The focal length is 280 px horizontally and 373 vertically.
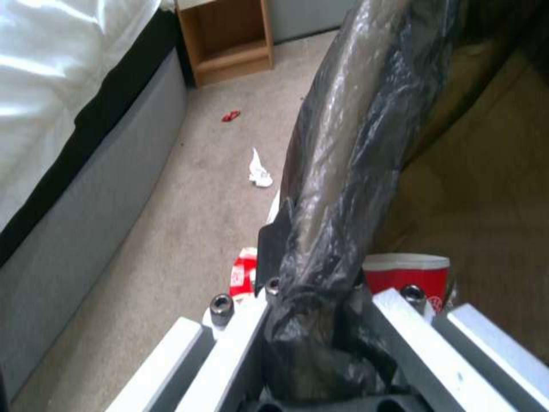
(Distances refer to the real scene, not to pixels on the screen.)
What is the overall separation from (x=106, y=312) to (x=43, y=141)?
0.981 feet

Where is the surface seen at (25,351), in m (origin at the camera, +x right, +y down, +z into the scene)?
(-0.488, 0.213, 0.544)

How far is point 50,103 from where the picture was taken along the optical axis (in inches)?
21.51

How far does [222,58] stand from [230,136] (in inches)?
21.42

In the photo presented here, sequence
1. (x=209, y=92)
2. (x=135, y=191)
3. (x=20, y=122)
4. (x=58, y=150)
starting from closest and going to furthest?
(x=20, y=122), (x=58, y=150), (x=135, y=191), (x=209, y=92)

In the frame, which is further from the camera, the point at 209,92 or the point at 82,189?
the point at 209,92

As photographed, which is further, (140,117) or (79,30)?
(140,117)

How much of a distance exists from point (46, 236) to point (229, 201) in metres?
0.416

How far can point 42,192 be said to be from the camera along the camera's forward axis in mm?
575

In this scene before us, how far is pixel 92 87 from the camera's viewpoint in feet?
2.261

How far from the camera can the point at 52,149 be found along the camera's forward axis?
56.6 cm

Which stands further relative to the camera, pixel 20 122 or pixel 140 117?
pixel 140 117

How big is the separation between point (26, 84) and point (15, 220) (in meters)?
0.191

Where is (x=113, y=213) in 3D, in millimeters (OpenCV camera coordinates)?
(-430, 11, 746)

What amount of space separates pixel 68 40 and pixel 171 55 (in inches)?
21.75

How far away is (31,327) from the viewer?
0.554 m

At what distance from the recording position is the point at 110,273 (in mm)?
705

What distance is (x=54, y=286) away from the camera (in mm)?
597

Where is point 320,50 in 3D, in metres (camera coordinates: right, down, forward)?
(0.241, -0.604, 1.423)

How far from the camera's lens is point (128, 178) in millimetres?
801

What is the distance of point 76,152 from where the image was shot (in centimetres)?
66.2

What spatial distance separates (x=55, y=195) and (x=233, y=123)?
624 millimetres

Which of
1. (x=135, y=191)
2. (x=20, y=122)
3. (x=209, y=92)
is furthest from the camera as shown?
(x=209, y=92)
